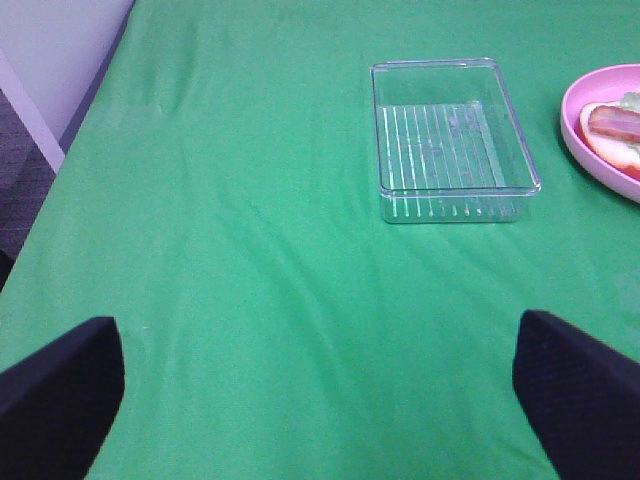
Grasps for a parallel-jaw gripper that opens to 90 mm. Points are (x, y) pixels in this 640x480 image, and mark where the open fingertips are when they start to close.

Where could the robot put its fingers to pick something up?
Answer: [[479, 133], [528, 132]]

